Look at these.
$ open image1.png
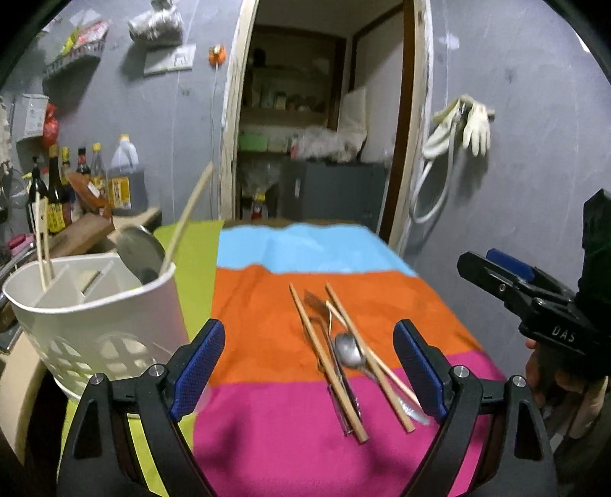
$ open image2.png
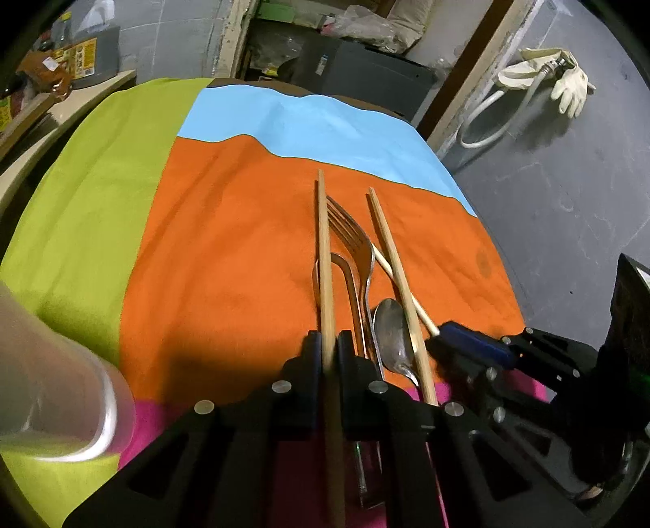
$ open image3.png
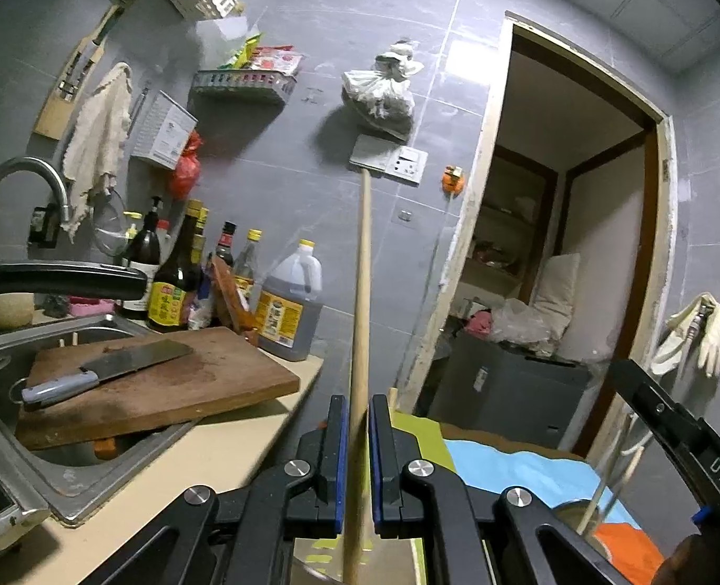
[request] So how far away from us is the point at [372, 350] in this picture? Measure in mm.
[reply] 753 millimetres
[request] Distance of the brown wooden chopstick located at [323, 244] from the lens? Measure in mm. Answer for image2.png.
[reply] 155 millimetres
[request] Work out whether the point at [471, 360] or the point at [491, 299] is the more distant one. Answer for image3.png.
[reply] the point at [491, 299]
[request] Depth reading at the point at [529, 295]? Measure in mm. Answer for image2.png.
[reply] 557 millimetres
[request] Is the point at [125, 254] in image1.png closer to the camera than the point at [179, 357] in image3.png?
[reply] yes
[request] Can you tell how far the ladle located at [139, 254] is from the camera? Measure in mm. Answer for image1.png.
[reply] 127 millimetres
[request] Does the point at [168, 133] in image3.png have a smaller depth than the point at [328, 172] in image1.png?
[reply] yes
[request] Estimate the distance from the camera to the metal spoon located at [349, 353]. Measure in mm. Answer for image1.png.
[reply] 231 millimetres
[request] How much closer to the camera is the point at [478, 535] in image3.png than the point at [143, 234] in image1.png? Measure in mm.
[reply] 71 millimetres
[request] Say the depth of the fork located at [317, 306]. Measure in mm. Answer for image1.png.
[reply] 294 millimetres
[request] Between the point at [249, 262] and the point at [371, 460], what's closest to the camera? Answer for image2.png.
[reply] the point at [371, 460]
